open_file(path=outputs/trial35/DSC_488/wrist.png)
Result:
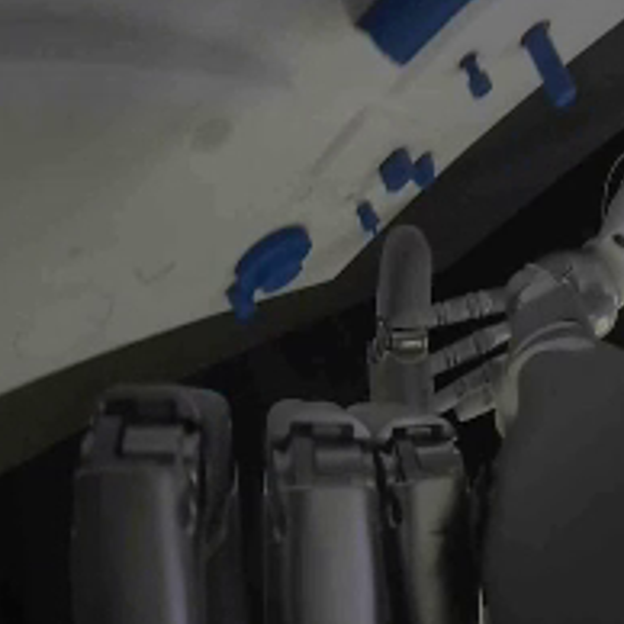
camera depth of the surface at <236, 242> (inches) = 11.9
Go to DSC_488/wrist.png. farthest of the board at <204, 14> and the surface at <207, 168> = surface at <207, 168>
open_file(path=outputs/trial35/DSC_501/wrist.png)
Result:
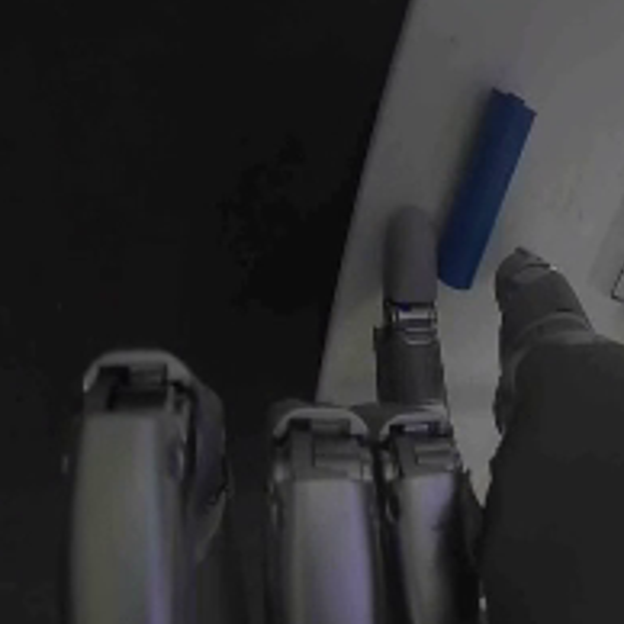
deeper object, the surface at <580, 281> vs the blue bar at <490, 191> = surface at <580, 281>
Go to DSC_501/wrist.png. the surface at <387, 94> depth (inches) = 4.7
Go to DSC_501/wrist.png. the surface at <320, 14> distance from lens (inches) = 4.4
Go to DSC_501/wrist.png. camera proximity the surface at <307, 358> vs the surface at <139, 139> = surface at <139, 139>
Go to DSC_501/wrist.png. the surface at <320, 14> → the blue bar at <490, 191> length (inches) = 2.6
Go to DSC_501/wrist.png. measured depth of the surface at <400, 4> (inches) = 4.4
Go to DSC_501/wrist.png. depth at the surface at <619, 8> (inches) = 4.4
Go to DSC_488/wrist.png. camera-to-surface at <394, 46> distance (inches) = 6.0
